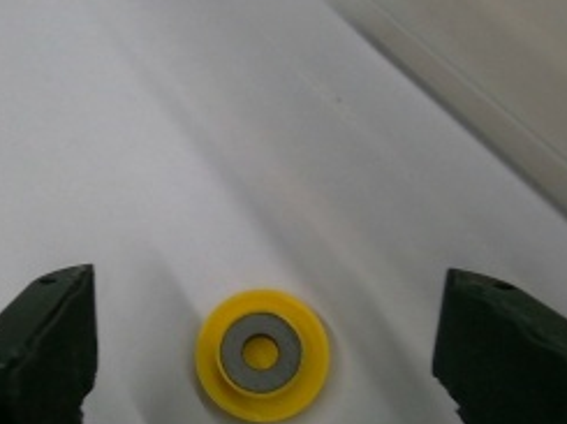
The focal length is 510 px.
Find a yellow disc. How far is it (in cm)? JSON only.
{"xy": [255, 406], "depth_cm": 11.0}
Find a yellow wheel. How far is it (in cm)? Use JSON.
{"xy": [262, 346], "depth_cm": 11.5}
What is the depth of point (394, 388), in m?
0.112
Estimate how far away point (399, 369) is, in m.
0.113
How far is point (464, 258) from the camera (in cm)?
12.1
